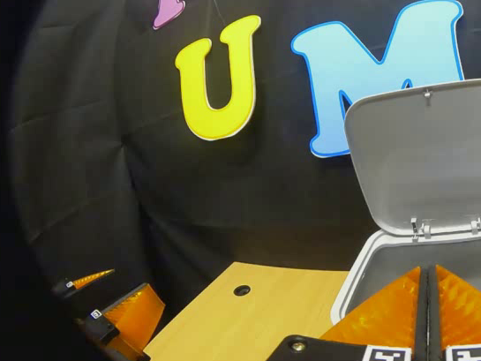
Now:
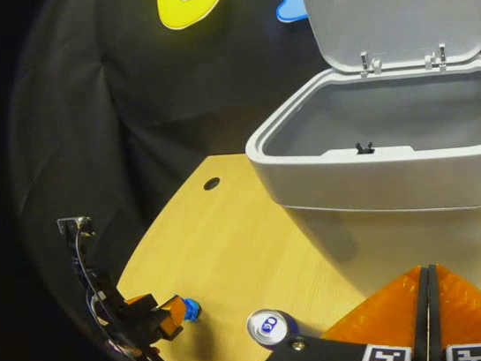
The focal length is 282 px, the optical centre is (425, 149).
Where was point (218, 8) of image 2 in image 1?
[248, 126]
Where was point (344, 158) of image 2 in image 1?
hidden
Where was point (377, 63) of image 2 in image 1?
[426, 228]
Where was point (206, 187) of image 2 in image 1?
[235, 292]
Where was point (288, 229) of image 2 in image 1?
hidden
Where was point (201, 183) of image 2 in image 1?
[230, 287]
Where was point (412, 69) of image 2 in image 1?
[459, 233]
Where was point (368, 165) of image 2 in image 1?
hidden
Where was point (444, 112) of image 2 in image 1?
out of view
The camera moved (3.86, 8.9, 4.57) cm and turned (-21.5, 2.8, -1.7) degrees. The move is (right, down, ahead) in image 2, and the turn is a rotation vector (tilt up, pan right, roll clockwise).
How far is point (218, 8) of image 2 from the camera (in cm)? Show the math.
Same point in image 1: (248, 126)
Lens distortion: too large to triangulate
Depth by eye ≈ 41.7 cm
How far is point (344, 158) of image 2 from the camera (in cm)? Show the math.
Same point in image 1: hidden, so can't triangulate
Depth by eye ≈ 15.5 cm
